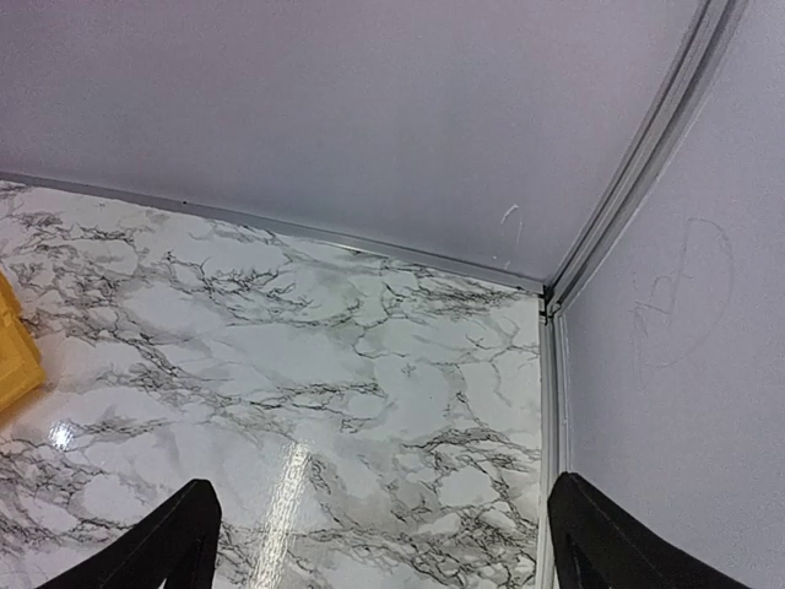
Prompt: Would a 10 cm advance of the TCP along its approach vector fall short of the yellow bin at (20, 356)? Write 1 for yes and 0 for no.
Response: 1

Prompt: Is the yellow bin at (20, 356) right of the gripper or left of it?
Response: Left

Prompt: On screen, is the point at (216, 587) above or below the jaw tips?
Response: Below

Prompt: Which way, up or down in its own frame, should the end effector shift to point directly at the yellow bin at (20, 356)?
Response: Down

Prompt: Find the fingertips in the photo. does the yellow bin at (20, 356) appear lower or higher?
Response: Higher

